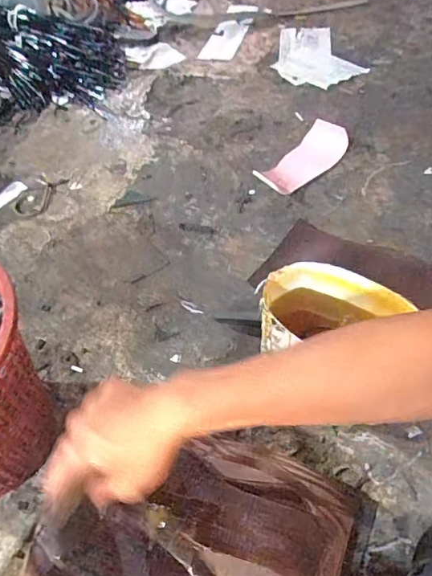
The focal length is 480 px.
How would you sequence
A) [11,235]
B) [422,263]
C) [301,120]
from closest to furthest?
[422,263]
[11,235]
[301,120]

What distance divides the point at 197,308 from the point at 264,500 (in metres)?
0.323

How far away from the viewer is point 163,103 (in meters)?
1.068

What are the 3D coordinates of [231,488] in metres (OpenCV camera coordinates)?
(0.016, 0.210, 0.484)

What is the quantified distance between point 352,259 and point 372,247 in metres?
0.035

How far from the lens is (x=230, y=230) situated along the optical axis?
81.4 centimetres

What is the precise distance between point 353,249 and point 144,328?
0.356m

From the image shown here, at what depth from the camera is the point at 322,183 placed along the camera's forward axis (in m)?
0.864

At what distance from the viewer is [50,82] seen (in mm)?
1093

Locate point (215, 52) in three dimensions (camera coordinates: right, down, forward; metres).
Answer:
(0.000, -0.550, 1.156)

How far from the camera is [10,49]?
1115 mm

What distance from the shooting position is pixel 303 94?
1.055 metres

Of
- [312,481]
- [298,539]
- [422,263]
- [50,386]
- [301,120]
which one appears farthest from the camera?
[301,120]

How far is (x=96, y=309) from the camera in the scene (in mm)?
747

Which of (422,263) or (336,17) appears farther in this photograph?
(336,17)

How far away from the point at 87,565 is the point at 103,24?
1.175 meters

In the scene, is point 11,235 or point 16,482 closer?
point 16,482

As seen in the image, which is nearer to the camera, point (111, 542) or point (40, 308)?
point (111, 542)

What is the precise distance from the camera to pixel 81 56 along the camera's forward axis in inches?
44.46

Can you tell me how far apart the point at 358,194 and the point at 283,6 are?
676mm

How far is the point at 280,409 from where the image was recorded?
34.6 centimetres

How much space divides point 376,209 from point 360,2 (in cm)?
73.8

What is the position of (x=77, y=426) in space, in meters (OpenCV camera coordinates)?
(-0.110, 0.110, 0.377)
